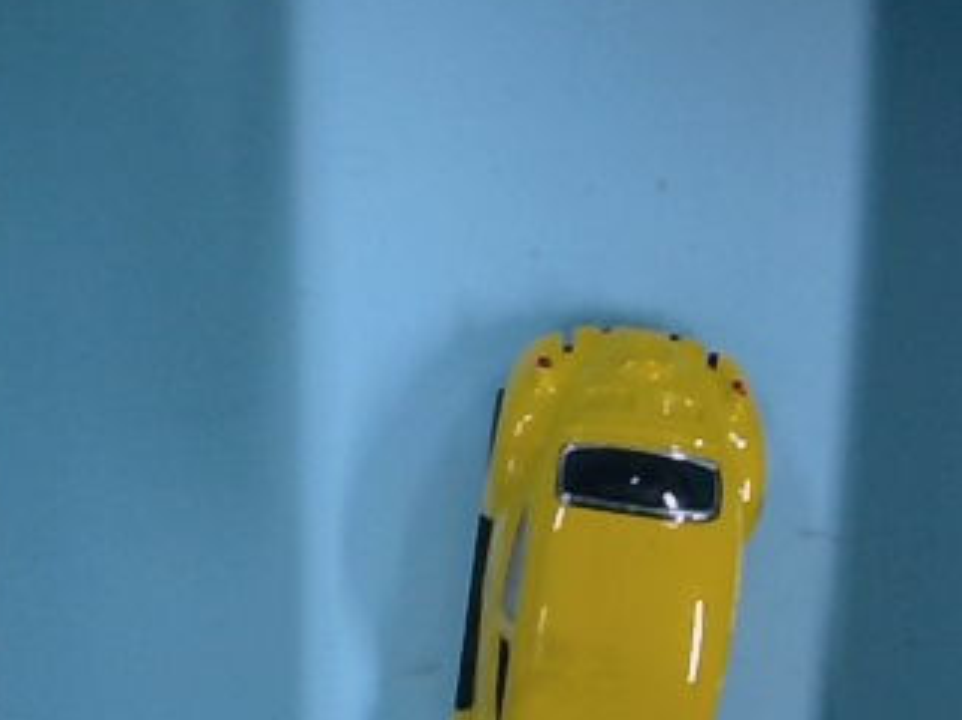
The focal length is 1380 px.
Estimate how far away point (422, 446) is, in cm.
25.2
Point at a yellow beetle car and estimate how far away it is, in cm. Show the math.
Pixel: (628, 434)
Edges: (471, 596), (731, 634)
Size in pixels = √((731 - 471)² + (634 - 596)²) = 263 px
Physical size ≈ 4.5 cm
Distance from the camera = focal length · physical size / size in pixels = 1380 · 4.5 / 263 = 23.6 cm
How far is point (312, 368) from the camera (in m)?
0.248
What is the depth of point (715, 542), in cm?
21.9
